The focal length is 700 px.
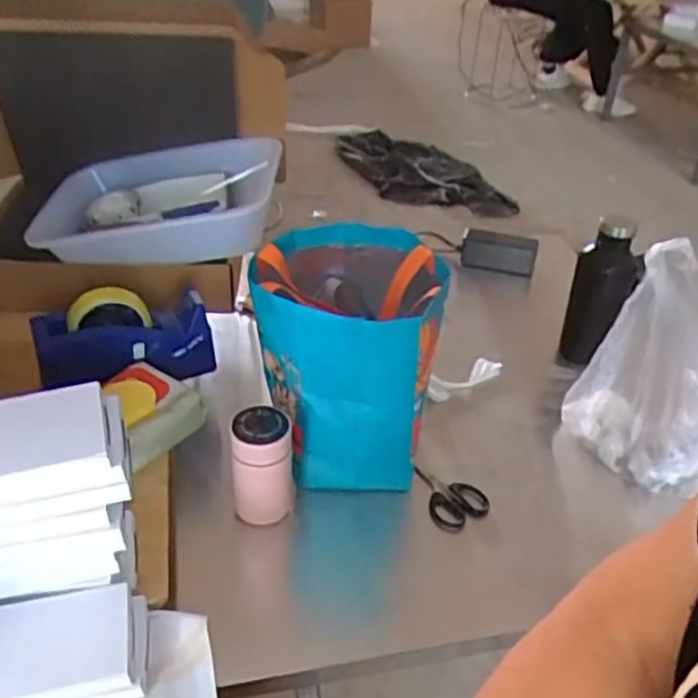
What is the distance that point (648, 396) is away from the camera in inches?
33.82

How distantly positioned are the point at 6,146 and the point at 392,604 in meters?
0.907

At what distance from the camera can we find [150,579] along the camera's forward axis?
0.671 metres

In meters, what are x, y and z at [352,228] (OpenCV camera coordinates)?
(0.004, -0.142, 0.834)

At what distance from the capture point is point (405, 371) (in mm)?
729

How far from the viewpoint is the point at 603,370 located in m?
0.909

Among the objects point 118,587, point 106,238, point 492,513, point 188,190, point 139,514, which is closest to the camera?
point 118,587

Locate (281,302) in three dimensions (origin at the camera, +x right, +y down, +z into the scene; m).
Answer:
(-0.069, -0.048, 0.723)

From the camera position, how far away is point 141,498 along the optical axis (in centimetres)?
73.8

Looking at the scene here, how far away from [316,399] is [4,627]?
14.09 inches

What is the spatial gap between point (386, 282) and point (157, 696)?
54.3 cm

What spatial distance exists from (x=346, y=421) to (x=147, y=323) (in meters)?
0.280

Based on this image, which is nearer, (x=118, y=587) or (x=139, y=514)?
(x=118, y=587)

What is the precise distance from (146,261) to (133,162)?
0.879 ft

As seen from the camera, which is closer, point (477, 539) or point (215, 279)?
point (477, 539)

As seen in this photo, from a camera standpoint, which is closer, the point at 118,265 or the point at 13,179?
the point at 118,265

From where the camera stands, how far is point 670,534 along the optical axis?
36.0 centimetres

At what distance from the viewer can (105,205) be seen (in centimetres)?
114.3

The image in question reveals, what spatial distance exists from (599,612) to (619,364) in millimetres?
588

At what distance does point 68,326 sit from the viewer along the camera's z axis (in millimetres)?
836

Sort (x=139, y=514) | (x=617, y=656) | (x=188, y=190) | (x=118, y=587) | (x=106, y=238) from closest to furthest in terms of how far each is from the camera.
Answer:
(x=617, y=656) < (x=118, y=587) < (x=139, y=514) < (x=106, y=238) < (x=188, y=190)

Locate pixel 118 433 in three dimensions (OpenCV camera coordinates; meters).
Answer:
(-0.193, 0.070, 0.589)

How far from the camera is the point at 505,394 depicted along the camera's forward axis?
1008 mm
